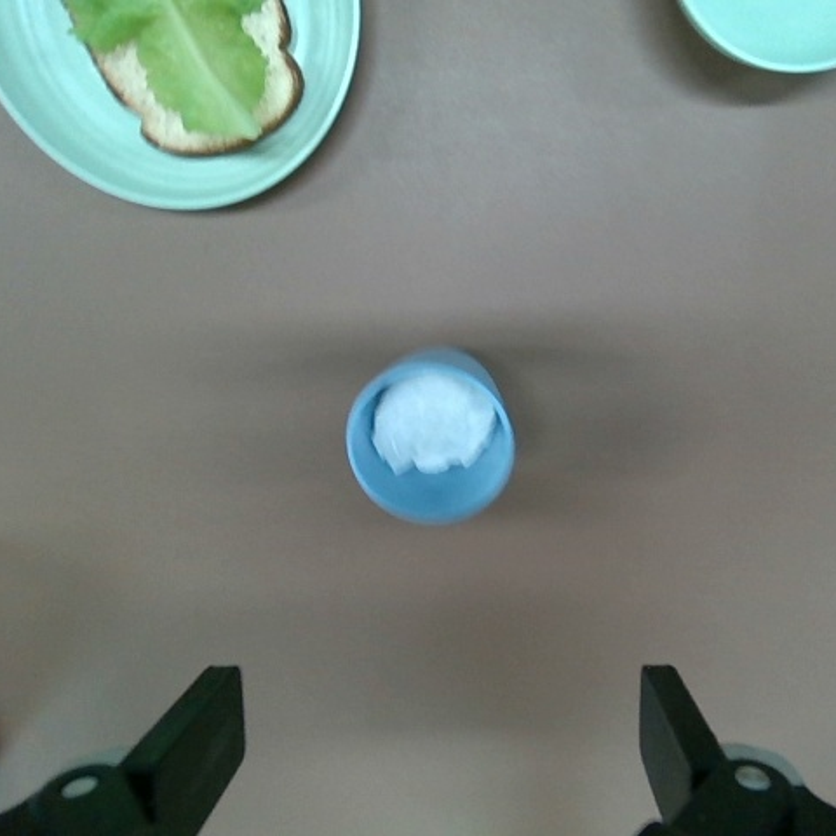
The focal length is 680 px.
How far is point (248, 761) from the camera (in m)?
0.50
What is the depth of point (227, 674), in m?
0.14
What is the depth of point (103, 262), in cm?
39.2
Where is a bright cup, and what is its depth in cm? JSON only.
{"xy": [448, 497], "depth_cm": 35.1}
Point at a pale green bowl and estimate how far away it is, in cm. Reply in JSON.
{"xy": [784, 35], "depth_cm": 34.0}
